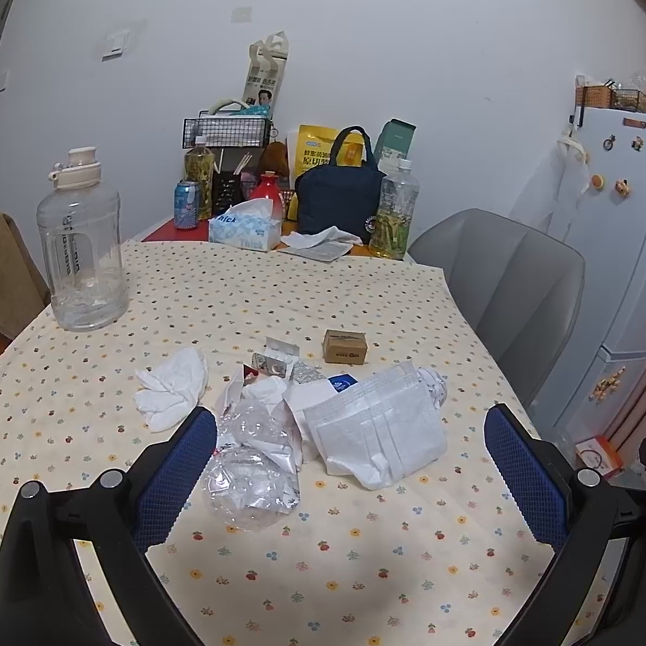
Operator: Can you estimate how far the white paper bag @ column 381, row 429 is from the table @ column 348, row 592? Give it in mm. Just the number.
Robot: 128
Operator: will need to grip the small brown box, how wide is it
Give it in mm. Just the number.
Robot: 51
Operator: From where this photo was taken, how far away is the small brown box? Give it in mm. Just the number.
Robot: 379
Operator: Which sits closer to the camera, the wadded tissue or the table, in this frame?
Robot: table
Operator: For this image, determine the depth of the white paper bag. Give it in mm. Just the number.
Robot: 247
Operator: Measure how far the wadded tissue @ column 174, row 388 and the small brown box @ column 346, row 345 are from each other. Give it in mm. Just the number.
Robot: 193
